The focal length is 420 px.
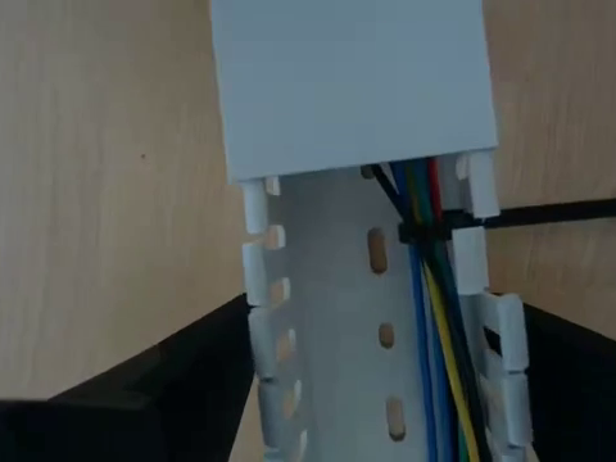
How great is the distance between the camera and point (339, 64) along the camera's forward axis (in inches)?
3.19

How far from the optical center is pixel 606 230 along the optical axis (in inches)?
4.46

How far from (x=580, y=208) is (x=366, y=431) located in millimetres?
92

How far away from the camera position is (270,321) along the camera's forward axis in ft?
0.306

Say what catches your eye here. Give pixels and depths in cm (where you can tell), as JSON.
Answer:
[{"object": "cables", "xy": [435, 295]}, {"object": "slotted channel", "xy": [374, 321], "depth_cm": 12.3}]

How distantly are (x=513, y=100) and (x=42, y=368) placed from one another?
6.84 inches

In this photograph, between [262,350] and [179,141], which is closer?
[262,350]

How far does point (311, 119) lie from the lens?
8.2 cm

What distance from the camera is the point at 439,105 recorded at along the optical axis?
79mm

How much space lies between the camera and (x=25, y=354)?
14.5 centimetres

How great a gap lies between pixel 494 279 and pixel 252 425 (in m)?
0.087

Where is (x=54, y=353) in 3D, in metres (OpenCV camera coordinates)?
(-0.085, 0.041, 0.144)

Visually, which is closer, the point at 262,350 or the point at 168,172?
the point at 262,350

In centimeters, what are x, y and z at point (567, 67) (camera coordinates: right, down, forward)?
(7.6, -4.8, 11.5)

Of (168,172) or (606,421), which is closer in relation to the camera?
(606,421)

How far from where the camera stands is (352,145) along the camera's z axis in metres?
0.081

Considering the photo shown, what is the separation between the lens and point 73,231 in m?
0.143

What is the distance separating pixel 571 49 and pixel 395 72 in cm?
7.3
